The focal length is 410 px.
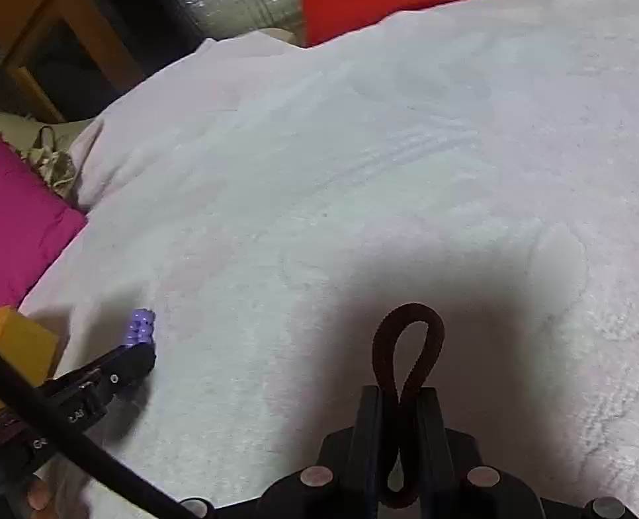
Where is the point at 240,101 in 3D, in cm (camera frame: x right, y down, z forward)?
(-11.1, -21.0, 51.0)

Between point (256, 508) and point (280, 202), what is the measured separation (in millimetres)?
221

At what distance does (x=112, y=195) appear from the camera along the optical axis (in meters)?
0.599

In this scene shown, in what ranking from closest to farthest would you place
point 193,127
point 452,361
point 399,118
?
point 452,361, point 399,118, point 193,127

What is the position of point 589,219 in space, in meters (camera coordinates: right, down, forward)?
(0.119, -0.020, 0.152)

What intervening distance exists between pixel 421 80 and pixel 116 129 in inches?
21.83

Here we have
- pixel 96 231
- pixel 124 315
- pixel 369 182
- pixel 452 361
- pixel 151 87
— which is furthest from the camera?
pixel 151 87

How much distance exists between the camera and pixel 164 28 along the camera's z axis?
2.962ft

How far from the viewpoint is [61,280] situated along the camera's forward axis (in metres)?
0.462

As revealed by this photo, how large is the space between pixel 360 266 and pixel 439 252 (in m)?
0.039

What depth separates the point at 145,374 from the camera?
235 millimetres

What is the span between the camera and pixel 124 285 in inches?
13.13

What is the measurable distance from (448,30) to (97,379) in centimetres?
43.1

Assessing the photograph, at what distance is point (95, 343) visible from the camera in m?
0.307

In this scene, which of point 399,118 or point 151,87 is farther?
point 151,87

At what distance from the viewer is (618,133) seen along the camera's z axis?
0.568 ft

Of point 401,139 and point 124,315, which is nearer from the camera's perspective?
point 401,139

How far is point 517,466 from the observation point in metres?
0.110

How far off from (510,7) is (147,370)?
496 millimetres

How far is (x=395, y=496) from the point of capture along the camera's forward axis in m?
0.099

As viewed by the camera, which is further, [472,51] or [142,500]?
[472,51]

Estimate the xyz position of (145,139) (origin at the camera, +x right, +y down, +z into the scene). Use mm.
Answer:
(-281, -191, 589)

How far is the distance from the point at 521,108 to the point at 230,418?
24.3 cm
